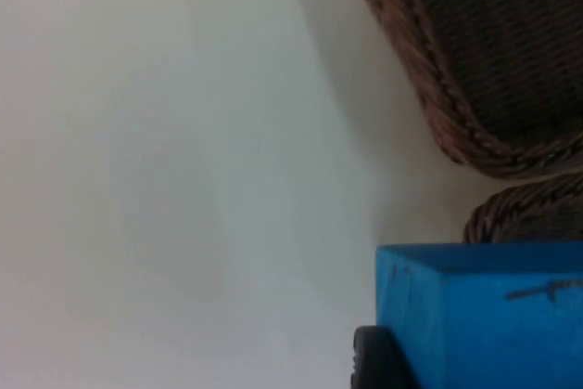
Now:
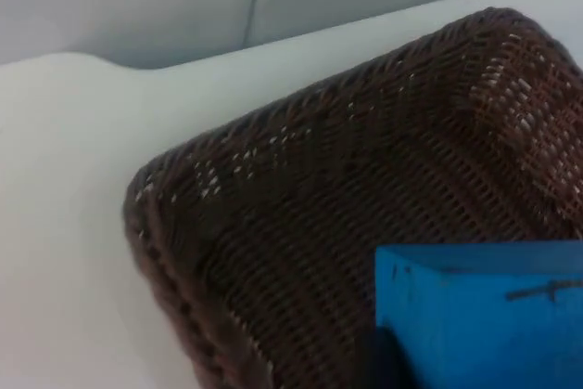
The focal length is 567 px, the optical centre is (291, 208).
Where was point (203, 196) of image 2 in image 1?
out of view
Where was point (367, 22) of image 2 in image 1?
out of view
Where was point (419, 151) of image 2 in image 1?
out of view
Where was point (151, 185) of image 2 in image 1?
out of view
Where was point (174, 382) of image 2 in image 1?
[343, 79]
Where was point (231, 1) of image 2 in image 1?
out of view
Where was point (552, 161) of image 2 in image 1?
out of view
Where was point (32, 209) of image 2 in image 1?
out of view
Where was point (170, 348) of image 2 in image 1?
[343, 53]
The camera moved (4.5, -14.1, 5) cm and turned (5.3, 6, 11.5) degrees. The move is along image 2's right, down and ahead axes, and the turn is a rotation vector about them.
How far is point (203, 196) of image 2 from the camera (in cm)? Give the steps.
Same point in image 1: out of view, so can't triangulate
Depth: about 29.8 cm
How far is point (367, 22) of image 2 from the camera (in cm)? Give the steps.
Same point in image 1: out of view, so can't triangulate
Depth: about 43.7 cm
